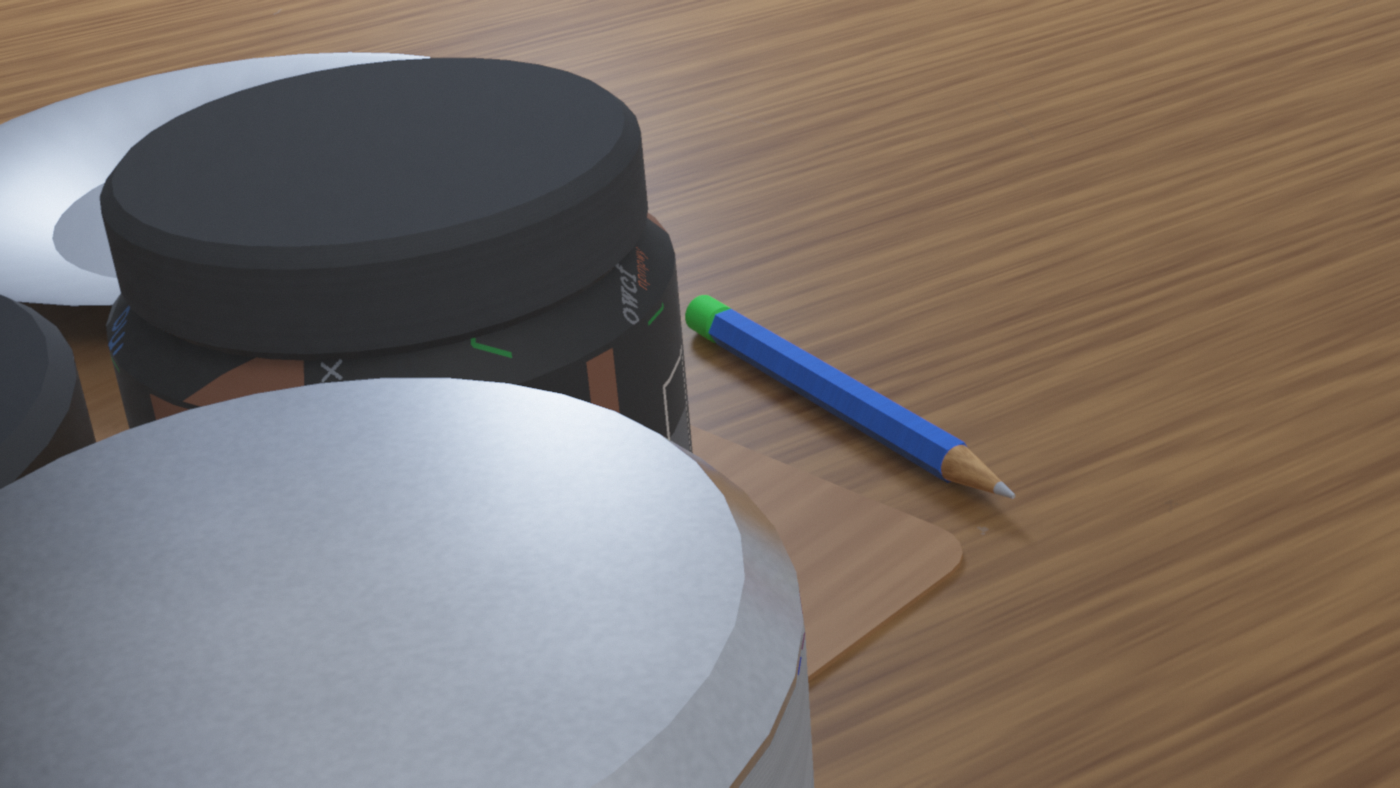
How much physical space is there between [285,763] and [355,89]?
0.162m

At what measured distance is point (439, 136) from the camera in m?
0.247

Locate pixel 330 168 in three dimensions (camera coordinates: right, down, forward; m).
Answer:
(-0.047, -0.029, 0.240)

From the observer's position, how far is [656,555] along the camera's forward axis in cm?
13.9

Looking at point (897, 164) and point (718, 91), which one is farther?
point (718, 91)

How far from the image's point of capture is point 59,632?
136 millimetres

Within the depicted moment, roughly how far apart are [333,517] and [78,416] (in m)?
0.214

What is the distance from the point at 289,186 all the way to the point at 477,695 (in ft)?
0.408

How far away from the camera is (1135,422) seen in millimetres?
367

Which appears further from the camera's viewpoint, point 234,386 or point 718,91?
point 718,91

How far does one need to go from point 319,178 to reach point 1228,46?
15.09 inches

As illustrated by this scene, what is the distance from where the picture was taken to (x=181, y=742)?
0.124 meters

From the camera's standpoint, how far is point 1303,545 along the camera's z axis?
326 mm

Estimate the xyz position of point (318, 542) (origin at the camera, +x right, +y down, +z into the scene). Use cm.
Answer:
(-2.9, 1.1, 14.4)

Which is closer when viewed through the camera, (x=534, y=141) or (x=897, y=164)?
(x=534, y=141)

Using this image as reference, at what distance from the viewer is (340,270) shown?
218 mm

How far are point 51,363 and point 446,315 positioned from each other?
5.91 inches

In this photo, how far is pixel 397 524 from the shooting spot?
0.477ft

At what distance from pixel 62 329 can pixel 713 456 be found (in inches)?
6.69

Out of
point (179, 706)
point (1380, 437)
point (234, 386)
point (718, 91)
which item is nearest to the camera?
point (179, 706)

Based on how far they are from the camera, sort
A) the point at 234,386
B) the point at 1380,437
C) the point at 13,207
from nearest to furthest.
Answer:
1. the point at 234,386
2. the point at 1380,437
3. the point at 13,207

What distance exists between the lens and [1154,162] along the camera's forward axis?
0.481 m

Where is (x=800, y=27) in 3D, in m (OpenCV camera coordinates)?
(0.032, -0.116, 0.599)
